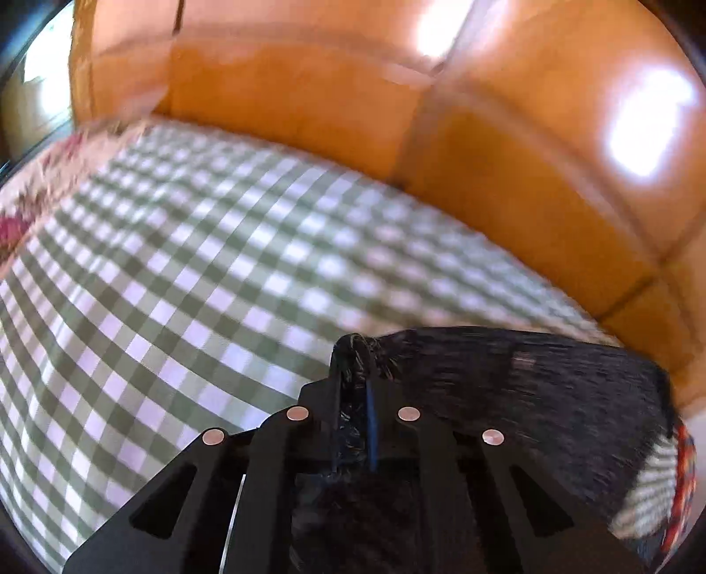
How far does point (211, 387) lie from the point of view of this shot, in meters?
About 0.134 meters.
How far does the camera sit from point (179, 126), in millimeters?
Looks like 262 millimeters.
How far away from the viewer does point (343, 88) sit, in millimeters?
241 millimeters from the camera.
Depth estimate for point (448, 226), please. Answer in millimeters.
It's about 273 millimeters away.
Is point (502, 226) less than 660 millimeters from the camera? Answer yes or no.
yes
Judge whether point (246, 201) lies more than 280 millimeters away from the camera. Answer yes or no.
no
